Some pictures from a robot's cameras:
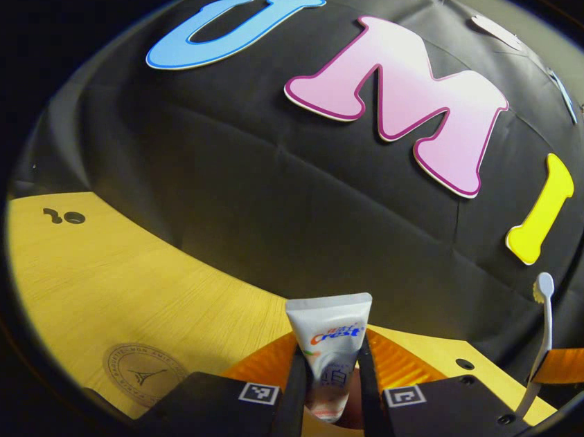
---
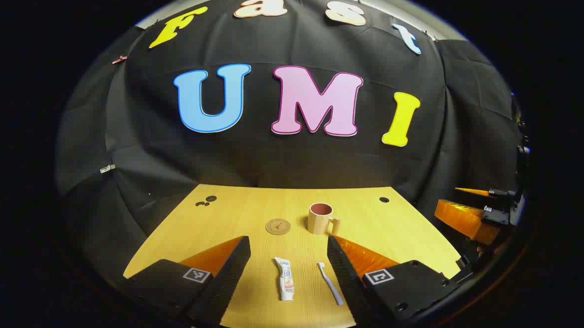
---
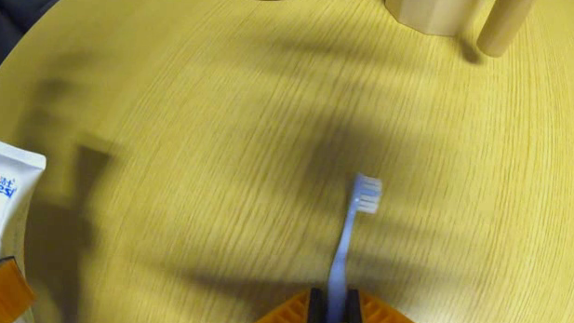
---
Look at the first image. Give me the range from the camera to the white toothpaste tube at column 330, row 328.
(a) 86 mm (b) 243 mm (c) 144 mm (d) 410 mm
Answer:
a
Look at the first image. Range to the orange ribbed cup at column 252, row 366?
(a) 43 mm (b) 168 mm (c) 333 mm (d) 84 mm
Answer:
d
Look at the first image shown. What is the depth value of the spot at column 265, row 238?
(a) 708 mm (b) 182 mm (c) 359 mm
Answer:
c
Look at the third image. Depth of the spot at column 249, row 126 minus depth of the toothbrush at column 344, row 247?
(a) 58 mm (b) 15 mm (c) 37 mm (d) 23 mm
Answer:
c
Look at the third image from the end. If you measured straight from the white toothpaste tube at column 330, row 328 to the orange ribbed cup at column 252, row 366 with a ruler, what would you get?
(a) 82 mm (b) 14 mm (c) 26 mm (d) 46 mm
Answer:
d
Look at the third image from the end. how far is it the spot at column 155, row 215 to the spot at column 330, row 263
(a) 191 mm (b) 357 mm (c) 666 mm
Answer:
b
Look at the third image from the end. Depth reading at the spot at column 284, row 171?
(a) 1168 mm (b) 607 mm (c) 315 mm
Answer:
c
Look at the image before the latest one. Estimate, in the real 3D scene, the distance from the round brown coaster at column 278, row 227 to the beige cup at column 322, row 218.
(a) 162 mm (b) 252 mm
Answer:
a
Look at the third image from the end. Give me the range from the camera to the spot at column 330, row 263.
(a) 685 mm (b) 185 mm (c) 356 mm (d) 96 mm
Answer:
c
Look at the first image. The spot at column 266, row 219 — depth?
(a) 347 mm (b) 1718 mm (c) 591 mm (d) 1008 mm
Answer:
a
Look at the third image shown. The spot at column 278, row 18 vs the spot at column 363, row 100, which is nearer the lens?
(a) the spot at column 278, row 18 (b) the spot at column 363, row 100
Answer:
b
